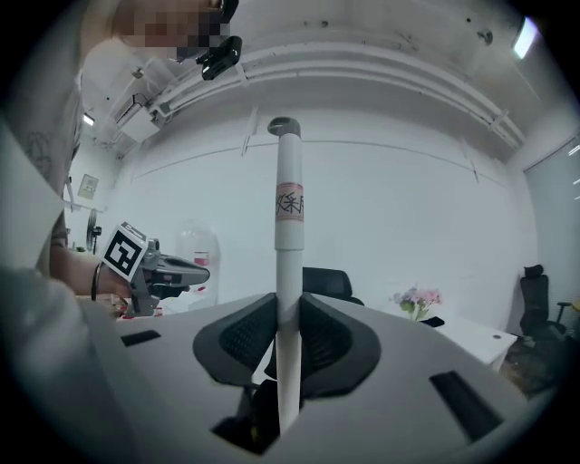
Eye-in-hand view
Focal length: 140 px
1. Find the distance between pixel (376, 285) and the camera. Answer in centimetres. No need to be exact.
77 centimetres
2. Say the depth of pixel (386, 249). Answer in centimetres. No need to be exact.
79 centimetres
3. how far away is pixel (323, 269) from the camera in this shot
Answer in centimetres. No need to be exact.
81 centimetres
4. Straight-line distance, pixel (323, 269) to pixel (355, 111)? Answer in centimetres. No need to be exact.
147 centimetres
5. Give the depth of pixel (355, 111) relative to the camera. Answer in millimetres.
1023 millimetres
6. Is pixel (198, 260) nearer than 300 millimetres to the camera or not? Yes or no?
No
